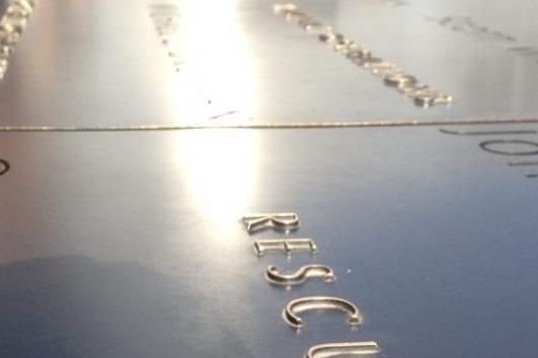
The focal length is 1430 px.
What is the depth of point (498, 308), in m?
0.708
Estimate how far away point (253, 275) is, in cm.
72.3
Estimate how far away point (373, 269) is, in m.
0.732
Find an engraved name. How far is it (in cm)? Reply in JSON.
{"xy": [365, 57], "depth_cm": 110.0}
